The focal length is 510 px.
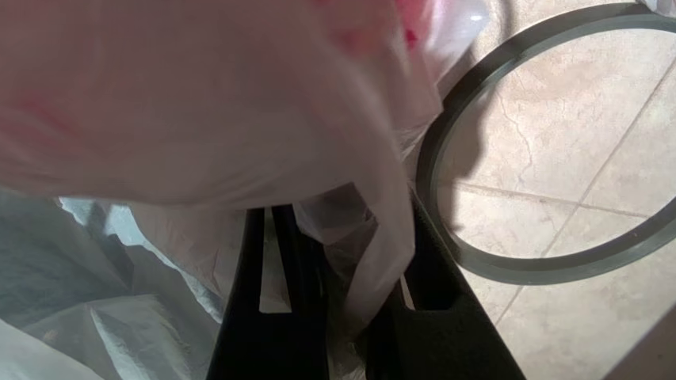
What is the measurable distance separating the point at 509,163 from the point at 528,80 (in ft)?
0.24

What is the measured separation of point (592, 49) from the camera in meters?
0.37

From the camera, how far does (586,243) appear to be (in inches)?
19.50

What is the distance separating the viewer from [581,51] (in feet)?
1.22

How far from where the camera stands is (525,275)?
1.681 ft

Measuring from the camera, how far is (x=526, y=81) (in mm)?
381

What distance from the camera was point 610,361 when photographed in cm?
62.5

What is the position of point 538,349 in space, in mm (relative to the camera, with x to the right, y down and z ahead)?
(219, 176, 595)

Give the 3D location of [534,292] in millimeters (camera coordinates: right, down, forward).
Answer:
(193, 101, 532)

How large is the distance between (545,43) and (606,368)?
17.56 inches

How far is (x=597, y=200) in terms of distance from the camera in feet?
1.52

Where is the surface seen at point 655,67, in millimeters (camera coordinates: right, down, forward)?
(227, -89, 387)

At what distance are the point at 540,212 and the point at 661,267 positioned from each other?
0.16 m

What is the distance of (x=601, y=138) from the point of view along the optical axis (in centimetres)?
42.1

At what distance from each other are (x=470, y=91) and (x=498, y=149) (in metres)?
0.06

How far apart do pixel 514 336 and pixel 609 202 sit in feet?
0.62

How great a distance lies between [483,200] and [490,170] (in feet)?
0.10

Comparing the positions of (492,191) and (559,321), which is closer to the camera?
(492,191)

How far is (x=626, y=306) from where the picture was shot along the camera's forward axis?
1.845ft
